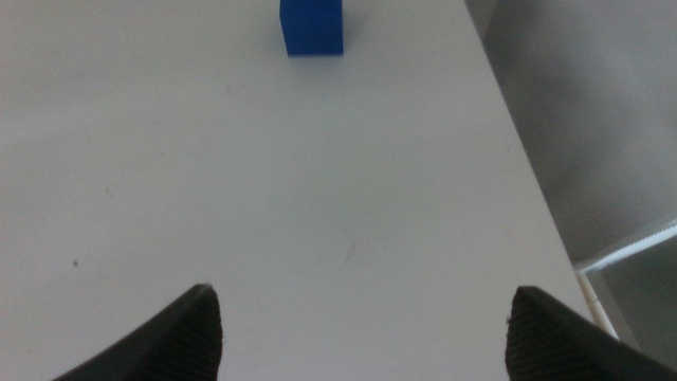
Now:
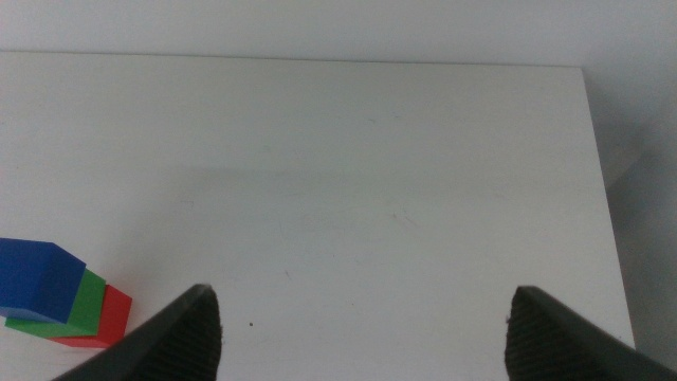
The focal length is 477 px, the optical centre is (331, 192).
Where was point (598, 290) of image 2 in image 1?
[466, 101]
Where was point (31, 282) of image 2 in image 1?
out of view
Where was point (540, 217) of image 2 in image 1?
[390, 42]
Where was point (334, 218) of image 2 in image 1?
[154, 108]
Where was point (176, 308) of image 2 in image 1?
on the gripper
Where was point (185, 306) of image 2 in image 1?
on the gripper
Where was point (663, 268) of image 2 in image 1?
[547, 82]
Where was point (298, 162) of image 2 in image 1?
[97, 56]
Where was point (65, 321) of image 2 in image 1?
out of view
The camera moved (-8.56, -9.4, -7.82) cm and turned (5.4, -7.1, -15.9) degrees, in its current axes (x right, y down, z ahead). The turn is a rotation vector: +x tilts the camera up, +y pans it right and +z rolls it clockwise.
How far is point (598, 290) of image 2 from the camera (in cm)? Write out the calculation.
In image 1: (466, 101)
Lens distortion: small
Without the rotation = (466, 101) rotated by (-5.4, 7.1, 15.9) degrees = (545, 193)
Parallax in y = 193 - 290 = -97 px
Pixels from centre = 193 - 192 = 1 px
Depth = (focal length * move down - pixels from centre * move ahead) / parallax = (477 * (-9.4) - 1 * (-7.82)) / (-97) = (-4483.8 - (-7.82)) / (-97) = -4475.98 / (-97) = 46.1 cm
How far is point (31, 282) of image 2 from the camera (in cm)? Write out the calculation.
In image 1: out of view, so can't triangulate
Depth by eye: about 34.5 cm
